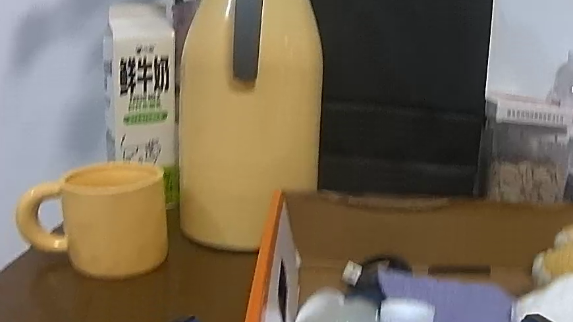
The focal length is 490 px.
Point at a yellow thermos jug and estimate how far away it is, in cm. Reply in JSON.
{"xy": [252, 101], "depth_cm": 40.7}
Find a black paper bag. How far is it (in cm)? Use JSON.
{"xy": [404, 68], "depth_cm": 55.0}
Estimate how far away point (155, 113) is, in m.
0.50
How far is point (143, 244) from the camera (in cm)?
37.8
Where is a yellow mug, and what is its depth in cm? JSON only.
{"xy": [114, 219], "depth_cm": 35.6}
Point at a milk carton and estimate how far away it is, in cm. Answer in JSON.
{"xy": [140, 94], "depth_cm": 48.6}
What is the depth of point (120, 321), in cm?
31.1
